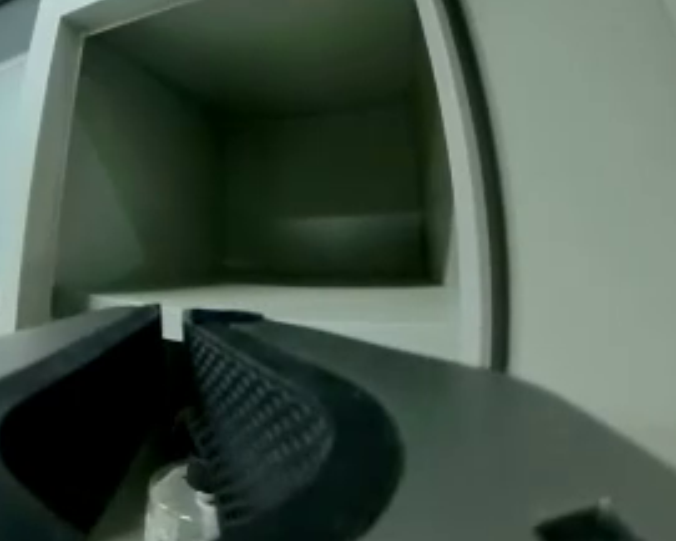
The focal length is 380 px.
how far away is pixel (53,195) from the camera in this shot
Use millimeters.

196 millimeters

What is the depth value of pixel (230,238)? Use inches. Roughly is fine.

23 inches

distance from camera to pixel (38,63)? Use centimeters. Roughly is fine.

17 centimeters

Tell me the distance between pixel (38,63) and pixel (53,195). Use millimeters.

101 millimeters

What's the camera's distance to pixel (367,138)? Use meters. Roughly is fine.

0.54 meters

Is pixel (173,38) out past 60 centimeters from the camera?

No

